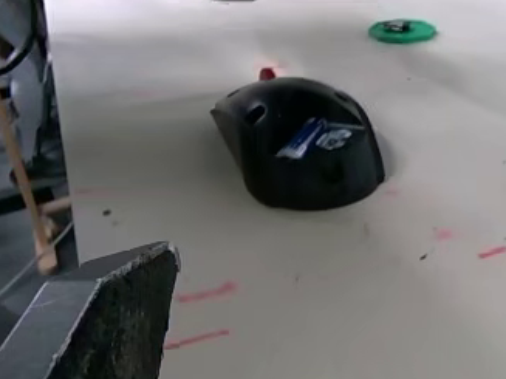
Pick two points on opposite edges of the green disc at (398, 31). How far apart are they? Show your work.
Physical size ≈ 5.1 cm
Opposite edges: (369, 31), (437, 31)
Apparent size = 437 - 369 = 68 px
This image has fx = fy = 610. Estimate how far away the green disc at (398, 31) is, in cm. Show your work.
Depth = focal length * physical size / apparent size = 610 * 5.1 / 68 = 45.8 cm
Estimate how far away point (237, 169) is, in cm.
29.8
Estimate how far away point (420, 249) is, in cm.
23.8
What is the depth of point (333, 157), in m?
0.247
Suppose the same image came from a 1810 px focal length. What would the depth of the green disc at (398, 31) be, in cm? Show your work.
Depth = focal length * physical size / apparent size = 1810 * 5.1 / 68 = 135.8 cm
